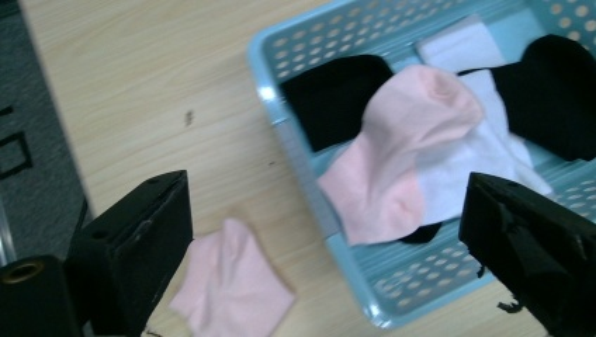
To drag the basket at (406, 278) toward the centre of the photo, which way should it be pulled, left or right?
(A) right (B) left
B
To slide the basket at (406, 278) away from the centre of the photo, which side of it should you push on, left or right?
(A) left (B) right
A
